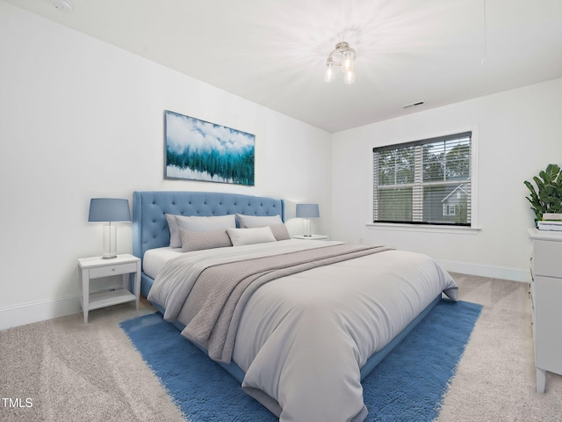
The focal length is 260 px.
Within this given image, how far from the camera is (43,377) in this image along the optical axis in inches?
59.7

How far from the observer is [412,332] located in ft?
6.86

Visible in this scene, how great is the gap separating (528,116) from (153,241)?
4954mm

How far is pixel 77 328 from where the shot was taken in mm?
2158

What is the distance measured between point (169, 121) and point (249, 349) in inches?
109

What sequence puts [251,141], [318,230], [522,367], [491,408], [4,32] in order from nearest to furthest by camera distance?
[491,408] → [522,367] → [4,32] → [251,141] → [318,230]

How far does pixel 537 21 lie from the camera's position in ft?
7.49

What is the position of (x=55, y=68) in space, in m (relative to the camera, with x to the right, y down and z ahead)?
(-2.05, -1.30, 2.39)

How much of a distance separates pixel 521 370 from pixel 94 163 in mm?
3766

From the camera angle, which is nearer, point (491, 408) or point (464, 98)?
point (491, 408)

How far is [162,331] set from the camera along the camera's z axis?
2.09 metres

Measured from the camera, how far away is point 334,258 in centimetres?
217

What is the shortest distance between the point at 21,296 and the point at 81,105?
1782mm

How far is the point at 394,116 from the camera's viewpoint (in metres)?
4.59

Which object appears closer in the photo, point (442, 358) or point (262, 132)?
point (442, 358)

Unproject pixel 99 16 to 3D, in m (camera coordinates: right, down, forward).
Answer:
(-1.58, -1.70, 2.30)

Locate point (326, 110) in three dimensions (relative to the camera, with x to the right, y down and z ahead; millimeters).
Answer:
(743, -1652, 4320)

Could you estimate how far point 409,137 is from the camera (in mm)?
4512

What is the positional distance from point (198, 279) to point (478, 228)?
3984 mm

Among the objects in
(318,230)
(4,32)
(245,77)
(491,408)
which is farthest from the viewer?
(318,230)

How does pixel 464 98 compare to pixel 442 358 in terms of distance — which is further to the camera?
pixel 464 98

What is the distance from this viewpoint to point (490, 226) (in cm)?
376

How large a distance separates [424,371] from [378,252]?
1.14 meters
